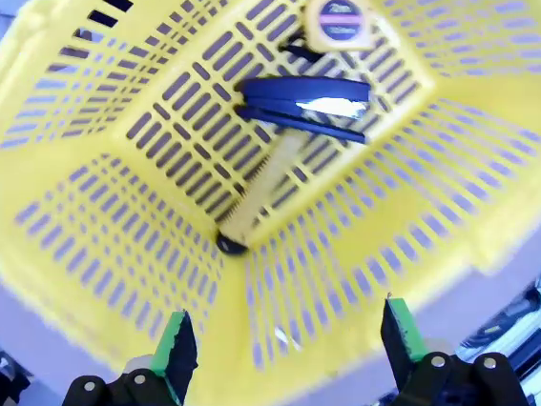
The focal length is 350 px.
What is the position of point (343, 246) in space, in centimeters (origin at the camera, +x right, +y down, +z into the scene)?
(5.6, 3.3, 26.0)

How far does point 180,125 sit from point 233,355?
21.0 centimetres

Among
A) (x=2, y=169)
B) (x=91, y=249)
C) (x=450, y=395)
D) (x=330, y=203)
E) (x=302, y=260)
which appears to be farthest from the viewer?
(x=330, y=203)

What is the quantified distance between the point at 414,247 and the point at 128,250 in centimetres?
20.6

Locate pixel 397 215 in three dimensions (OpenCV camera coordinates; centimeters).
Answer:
(9.2, 0.9, 24.0)

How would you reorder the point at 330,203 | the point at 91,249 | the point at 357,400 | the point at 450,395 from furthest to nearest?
the point at 357,400 → the point at 330,203 → the point at 91,249 → the point at 450,395

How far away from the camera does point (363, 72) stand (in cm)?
30.2

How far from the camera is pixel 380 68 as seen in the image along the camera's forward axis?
0.301 m

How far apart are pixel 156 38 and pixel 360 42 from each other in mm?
169

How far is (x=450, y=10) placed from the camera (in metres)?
0.203

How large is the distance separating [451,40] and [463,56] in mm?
17

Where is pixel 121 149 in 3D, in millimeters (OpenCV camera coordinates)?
(-146, -53, 315)

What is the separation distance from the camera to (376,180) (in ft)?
0.942

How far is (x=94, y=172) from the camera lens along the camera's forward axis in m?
0.269

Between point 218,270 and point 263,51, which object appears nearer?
point 263,51

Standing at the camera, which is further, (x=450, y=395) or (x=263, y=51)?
(x=263, y=51)

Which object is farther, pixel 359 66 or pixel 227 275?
pixel 227 275

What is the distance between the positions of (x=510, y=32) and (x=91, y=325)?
32.8cm

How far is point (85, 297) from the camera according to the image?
19.1cm

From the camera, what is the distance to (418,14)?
0.239 meters

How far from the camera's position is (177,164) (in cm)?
32.9

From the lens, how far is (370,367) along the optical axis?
459 millimetres

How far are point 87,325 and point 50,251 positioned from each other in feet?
0.175
